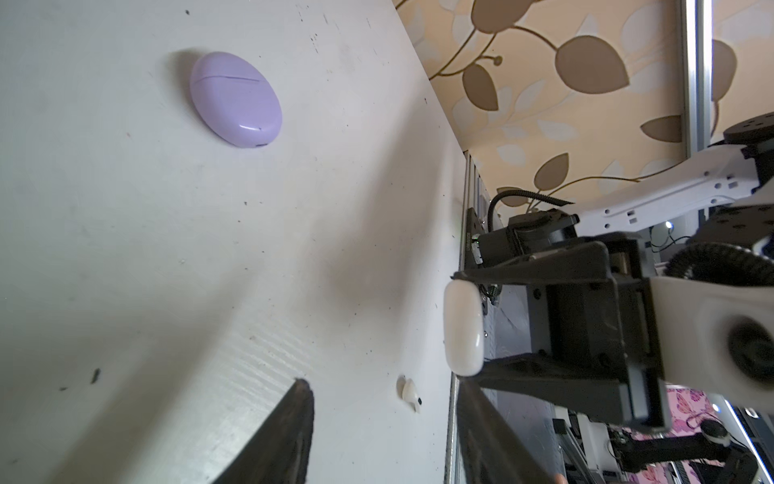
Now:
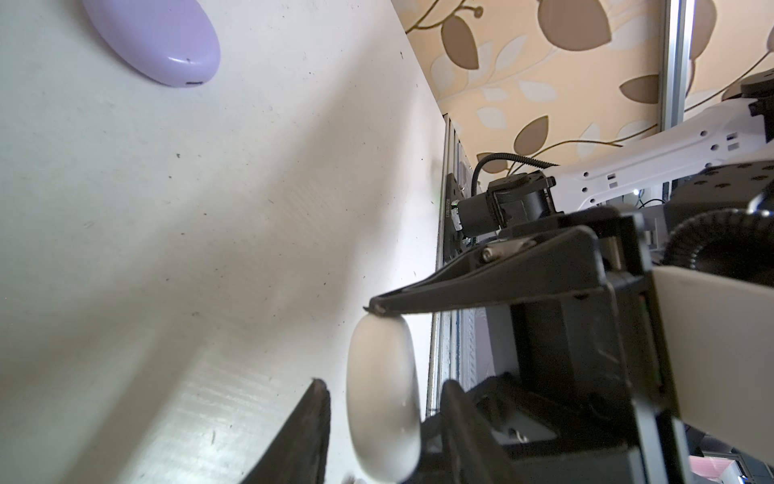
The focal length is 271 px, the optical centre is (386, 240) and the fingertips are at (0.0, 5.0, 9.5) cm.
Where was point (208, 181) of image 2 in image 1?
[266, 224]
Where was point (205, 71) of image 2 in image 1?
[270, 135]
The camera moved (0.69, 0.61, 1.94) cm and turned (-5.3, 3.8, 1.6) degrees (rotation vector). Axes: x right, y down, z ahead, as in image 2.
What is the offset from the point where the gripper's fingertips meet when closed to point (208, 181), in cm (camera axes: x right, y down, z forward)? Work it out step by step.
Same point in image 1: (266, 224)
Lens distortion: small
With the camera's turn undone = (266, 224) rotated by (5.3, -3.8, -1.6) degrees = (242, 201)
Shift in x = 242 - 208 = 34 px
Pixels from centre = 242 - 386 = -144 px
Depth = (focal length * move right - pixels from centre * move ahead) / shift = (271 * 0.69 - (-144) * 1.94) / 34 = (186.99 - (-279.36)) / 34 = 466.35 / 34 = 13.7 cm
Right of the camera ≈ -9.0 cm
Down from the camera ≈ -2.8 cm
Offset = (right, down, depth) - fingertips = (-9.0, -2.8, 13.7) - (0.0, 5.0, 9.5) = (-9.0, -7.8, 4.2) cm
If I closed now, would that point be between the fingertips? no
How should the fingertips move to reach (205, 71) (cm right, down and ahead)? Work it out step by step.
Same point in image 1: (270, 135)
Lens distortion: small
With the camera's turn undone = (270, 135) rotated by (5.3, -3.8, -1.6) degrees = (239, 105)
Shift in x = 239 - 205 = 34 px
Pixels from centre = 239 - 386 = -147 px
Depth = (focal length * move right - pixels from centre * move ahead) / shift = (271 * 0.69 - (-147) * 1.94) / 34 = (186.99 - (-285.18)) / 34 = 472.17 / 34 = 13.9 cm
Right of the camera ≈ -9.3 cm
Down from the camera ≈ -8.2 cm
Offset = (right, down, depth) - fingertips = (-9.3, -8.2, 13.9) - (0.0, 5.0, 9.5) = (-9.3, -13.2, 4.4) cm
If I closed now, would that point be between the fingertips? no
